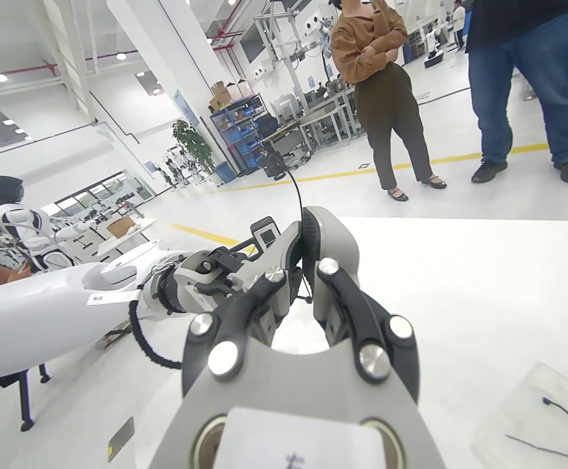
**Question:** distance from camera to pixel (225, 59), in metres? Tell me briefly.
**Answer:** The depth is 5.64 m.

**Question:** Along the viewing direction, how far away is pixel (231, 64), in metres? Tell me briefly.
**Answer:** Depth: 5.69 m.

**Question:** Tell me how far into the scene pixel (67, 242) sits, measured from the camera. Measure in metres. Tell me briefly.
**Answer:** Approximately 2.09 m.

